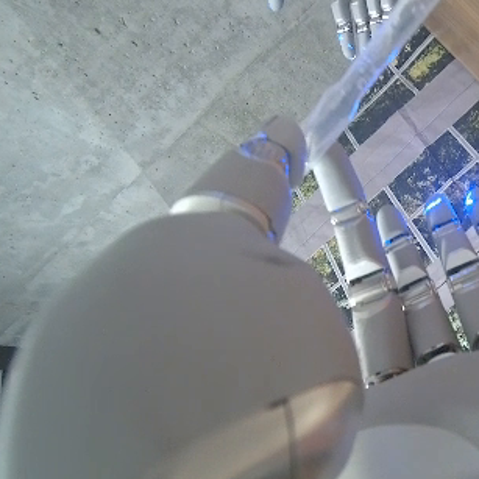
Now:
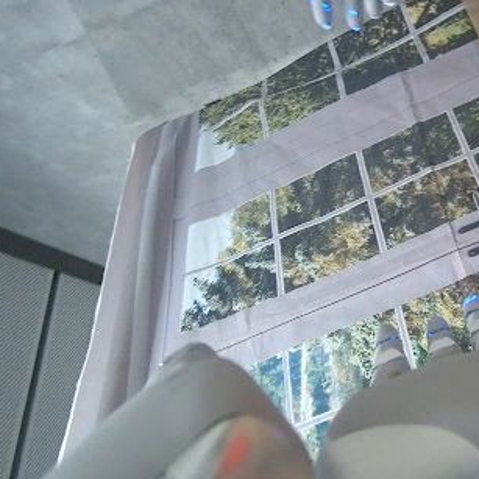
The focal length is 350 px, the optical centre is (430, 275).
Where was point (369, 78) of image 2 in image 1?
[373, 124]
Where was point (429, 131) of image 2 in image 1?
[439, 150]
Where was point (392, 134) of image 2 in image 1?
[409, 163]
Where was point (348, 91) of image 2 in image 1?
[360, 141]
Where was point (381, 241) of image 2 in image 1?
[430, 252]
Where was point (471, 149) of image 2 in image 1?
out of view
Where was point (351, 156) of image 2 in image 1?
[381, 193]
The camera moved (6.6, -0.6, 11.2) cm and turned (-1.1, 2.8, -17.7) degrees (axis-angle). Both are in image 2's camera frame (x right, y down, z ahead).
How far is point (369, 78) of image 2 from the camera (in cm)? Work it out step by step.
Same point in image 1: (373, 124)
Lens distortion: small, but non-square pixels can throw off triangulation
Estimated depth ≈ 78.8 cm
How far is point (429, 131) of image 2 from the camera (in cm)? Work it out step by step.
Same point in image 1: (439, 150)
Lens distortion: small, but non-square pixels can throw off triangulation
Estimated depth ≈ 68.3 cm
